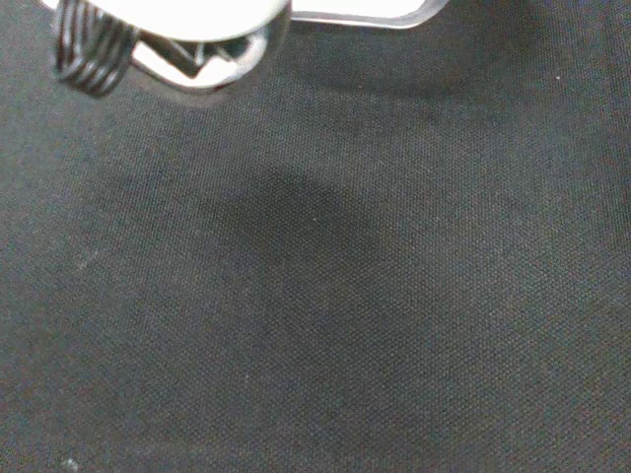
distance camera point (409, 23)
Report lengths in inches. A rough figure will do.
6
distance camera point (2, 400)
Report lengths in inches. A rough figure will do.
5
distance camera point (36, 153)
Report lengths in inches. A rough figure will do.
6
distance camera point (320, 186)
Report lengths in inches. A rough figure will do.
6
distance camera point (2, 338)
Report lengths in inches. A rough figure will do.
5
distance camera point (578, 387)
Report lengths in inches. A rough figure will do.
5
